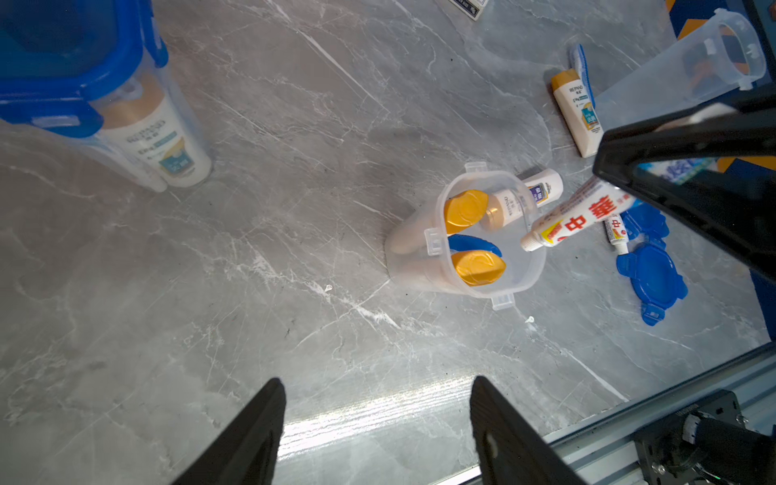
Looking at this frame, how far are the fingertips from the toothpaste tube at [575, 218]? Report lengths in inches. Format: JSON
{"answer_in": 5.8}
